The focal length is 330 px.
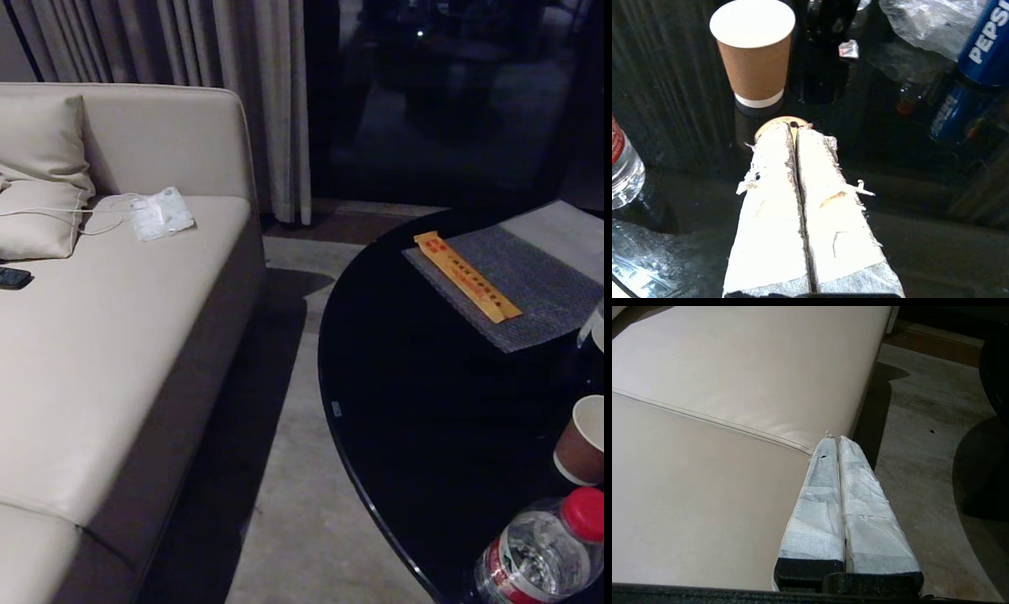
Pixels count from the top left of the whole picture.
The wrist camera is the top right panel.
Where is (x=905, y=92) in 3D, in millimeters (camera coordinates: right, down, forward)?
(106, -64, 395)

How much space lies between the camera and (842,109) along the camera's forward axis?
0.376 meters

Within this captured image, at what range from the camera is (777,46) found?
0.304m

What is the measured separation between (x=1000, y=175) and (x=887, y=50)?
198 millimetres

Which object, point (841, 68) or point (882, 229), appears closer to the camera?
point (882, 229)

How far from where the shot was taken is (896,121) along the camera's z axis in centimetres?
36.9

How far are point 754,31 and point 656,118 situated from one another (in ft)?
0.502

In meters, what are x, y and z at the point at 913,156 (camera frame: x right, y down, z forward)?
(0.099, 0.008, 0.343)

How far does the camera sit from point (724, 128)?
35.2 cm

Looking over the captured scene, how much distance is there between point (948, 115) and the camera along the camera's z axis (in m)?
0.377

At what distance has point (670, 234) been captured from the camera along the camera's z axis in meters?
0.279

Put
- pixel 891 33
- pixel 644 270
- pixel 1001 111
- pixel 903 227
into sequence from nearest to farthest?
pixel 644 270 → pixel 903 227 → pixel 1001 111 → pixel 891 33

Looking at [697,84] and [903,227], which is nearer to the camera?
[903,227]

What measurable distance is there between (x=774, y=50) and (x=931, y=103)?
0.621ft

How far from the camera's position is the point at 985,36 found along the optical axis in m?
0.370

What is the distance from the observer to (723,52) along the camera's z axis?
1.020ft

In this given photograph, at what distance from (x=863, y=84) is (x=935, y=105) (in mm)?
81
